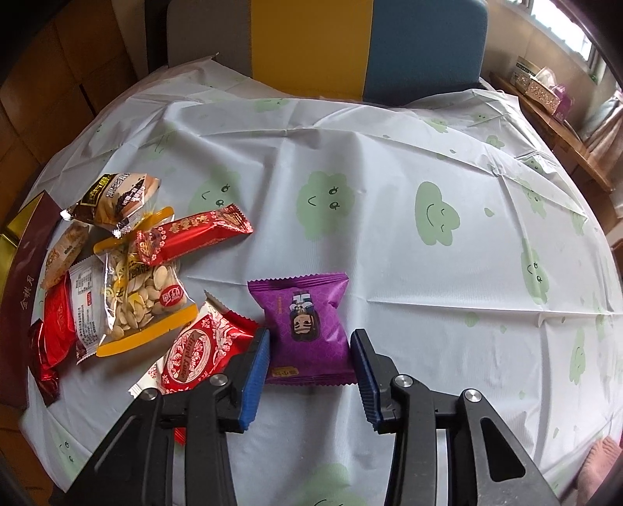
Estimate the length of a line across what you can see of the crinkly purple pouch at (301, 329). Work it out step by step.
Actual span ≈ 5.7 cm
Edges: (297, 277), (306, 384)
Apparent span = √((306 - 297)² + (384 - 277)²) = 107 px
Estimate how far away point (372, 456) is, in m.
0.105
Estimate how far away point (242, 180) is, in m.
0.188
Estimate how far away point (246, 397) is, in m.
0.069
